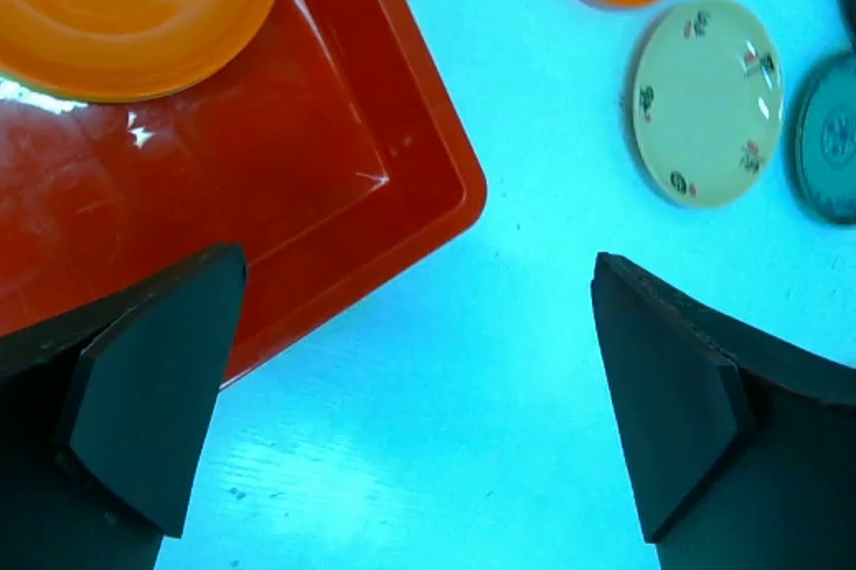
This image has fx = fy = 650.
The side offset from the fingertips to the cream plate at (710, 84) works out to 8.0 in to the right.
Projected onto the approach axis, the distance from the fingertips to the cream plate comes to 11.1 in.
